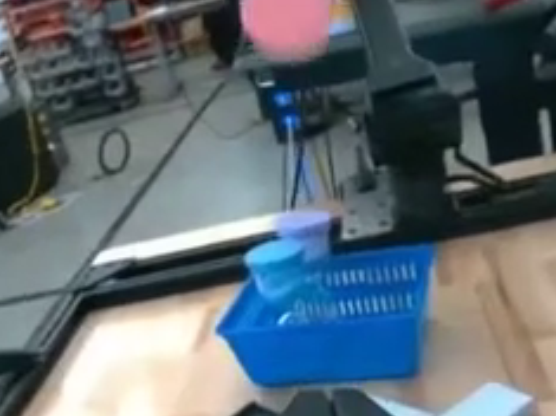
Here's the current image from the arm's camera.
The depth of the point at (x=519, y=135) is 104 centimeters.
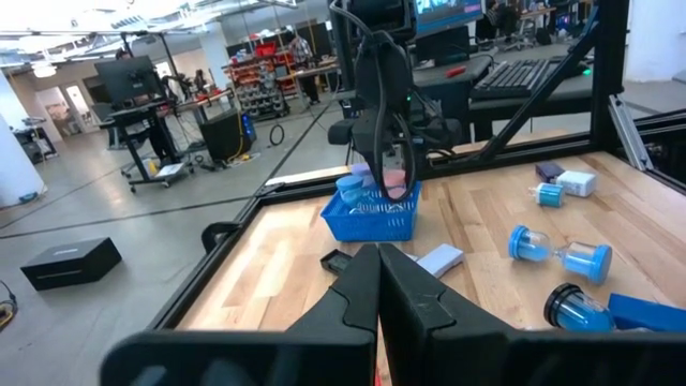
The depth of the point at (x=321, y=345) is 3 centimeters.
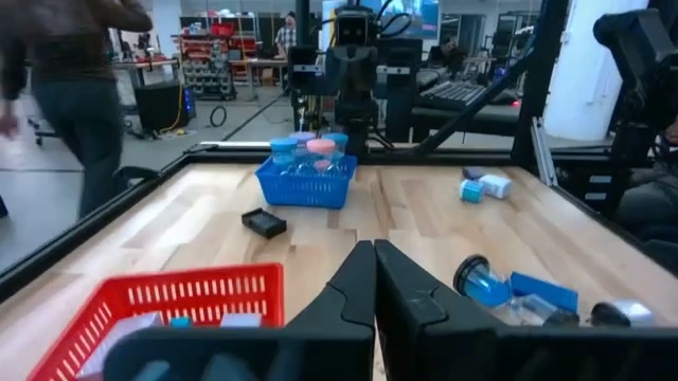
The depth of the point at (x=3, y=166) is 310 centimeters.
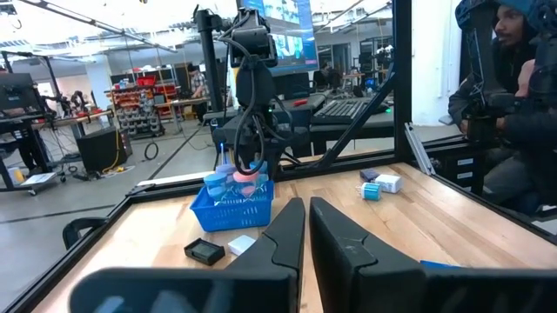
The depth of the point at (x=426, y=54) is 364 centimeters.
